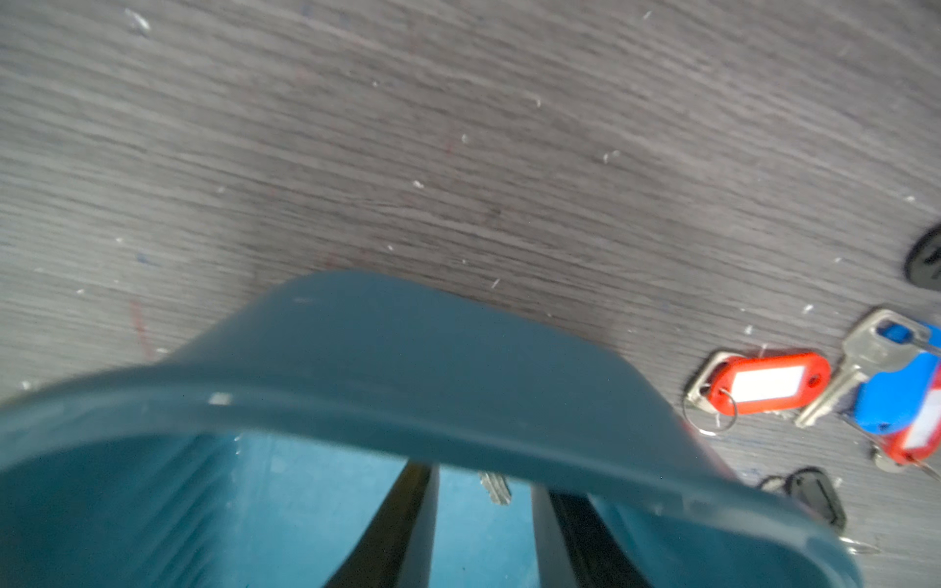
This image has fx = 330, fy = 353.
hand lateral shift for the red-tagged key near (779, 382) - 11.4 centimetres to the right
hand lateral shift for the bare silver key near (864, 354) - 14.4 centimetres to the right
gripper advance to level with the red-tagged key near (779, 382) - 3.2 centimetres
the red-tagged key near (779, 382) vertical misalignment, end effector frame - 0.1 centimetres up
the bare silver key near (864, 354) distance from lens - 12.2 centimetres
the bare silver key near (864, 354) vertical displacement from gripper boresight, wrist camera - 1.1 centimetres up
